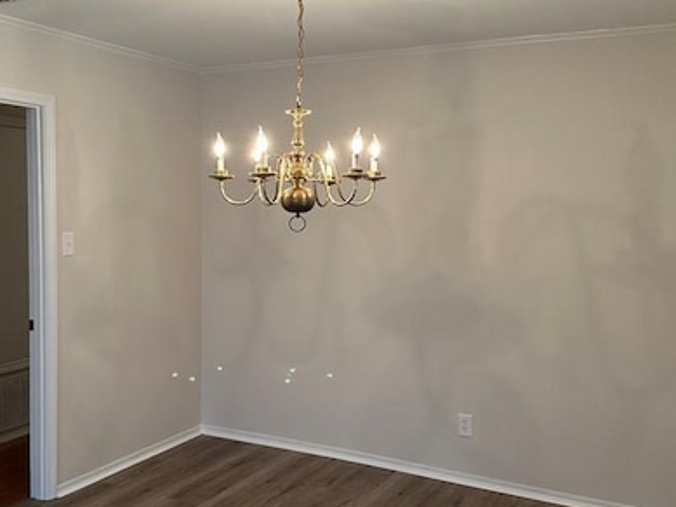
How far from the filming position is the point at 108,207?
4324 mm

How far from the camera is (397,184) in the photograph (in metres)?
4.56

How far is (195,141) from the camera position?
5.04m

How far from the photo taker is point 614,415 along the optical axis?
4.13m

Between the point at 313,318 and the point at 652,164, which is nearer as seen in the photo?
the point at 652,164

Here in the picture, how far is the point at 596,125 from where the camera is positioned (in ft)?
13.4

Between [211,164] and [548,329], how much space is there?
7.49 ft

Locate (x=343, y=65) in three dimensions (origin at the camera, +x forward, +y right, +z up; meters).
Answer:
(4.67, 0.03, 1.10)

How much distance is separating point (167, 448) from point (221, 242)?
4.40ft

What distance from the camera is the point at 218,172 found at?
258cm

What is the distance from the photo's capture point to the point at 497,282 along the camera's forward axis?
4337 millimetres

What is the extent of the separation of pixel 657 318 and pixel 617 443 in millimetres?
663

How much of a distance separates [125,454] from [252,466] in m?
0.74

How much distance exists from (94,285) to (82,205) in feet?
1.45

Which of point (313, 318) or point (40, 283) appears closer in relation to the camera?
point (40, 283)

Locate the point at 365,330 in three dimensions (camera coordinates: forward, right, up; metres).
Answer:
(4.70, 0.16, -0.45)

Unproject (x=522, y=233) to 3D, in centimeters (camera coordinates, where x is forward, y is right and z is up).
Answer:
(427, 95, 10)

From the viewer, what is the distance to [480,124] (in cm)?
435

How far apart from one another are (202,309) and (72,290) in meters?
1.20

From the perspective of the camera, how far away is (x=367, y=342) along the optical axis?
470cm
